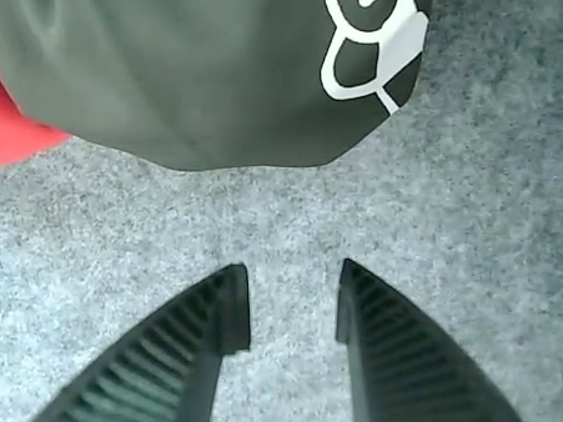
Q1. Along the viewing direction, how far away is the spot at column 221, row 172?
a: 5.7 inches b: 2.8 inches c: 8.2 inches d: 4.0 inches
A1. c

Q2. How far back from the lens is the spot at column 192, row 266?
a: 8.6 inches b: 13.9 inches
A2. a

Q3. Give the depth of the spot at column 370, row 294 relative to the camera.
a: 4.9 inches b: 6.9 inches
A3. a

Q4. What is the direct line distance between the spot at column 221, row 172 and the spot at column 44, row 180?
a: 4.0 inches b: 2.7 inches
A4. b

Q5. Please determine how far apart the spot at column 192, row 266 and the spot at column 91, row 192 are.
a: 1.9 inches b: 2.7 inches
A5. a

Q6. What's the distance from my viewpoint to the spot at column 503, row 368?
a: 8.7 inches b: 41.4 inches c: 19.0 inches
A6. a

